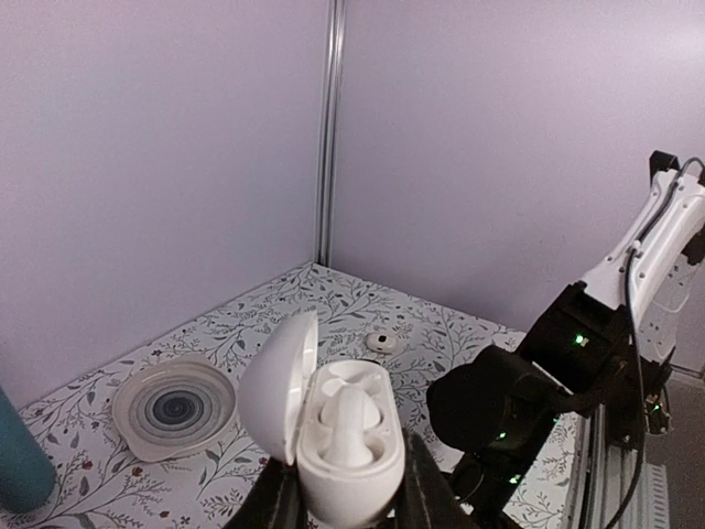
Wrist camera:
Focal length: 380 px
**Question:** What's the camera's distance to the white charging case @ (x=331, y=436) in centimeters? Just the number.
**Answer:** 7.6

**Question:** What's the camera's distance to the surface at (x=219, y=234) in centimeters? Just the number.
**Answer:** 70.5

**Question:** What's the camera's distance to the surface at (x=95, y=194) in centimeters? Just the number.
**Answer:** 46.3

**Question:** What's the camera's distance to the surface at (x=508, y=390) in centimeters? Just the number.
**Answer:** 20.4

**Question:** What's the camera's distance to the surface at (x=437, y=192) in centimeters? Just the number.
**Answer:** 79.9

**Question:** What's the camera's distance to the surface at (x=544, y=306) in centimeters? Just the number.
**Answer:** 73.4

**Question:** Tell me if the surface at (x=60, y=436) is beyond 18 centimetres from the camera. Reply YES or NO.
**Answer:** YES.

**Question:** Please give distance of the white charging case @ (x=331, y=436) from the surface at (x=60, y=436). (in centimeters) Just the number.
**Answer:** 54.3

